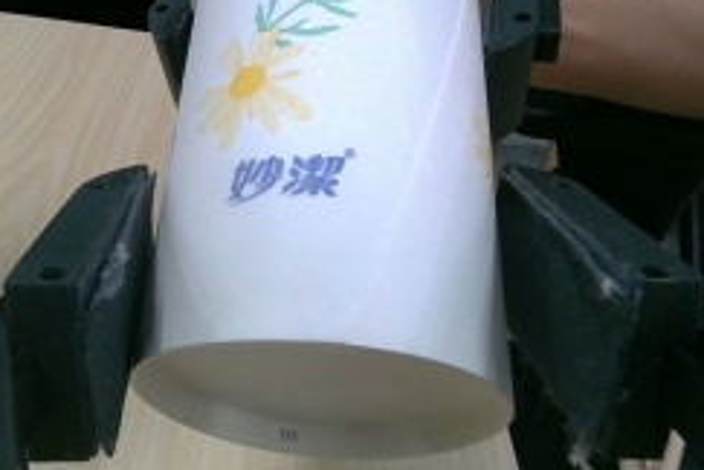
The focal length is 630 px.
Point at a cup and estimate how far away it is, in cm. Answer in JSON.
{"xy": [331, 140], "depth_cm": 7.2}
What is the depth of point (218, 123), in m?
0.079
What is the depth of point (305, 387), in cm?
7.6
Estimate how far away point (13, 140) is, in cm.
37.5
